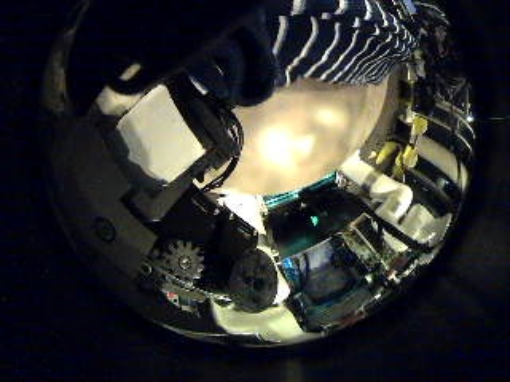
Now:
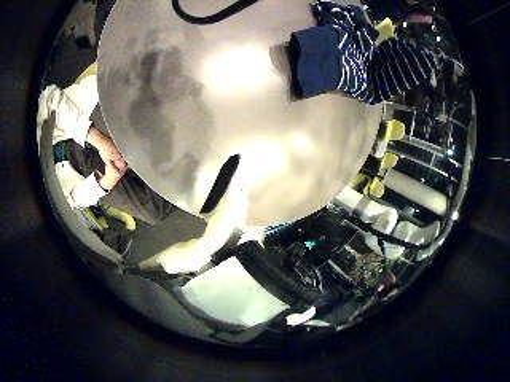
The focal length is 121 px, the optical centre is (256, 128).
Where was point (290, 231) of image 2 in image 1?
[292, 203]
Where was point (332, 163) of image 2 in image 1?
[308, 135]
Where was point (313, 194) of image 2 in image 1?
[293, 168]
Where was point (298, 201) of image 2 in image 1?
[276, 174]
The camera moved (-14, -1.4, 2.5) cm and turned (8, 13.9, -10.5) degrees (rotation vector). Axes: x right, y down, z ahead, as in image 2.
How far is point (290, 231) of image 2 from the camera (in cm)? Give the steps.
Same point in image 1: (292, 203)
Lens distortion: too large to triangulate
Depth ≈ 35.7 cm
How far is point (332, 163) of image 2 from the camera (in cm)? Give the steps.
Same point in image 1: (308, 135)
Lens distortion: too large to triangulate
Depth ≈ 26.1 cm
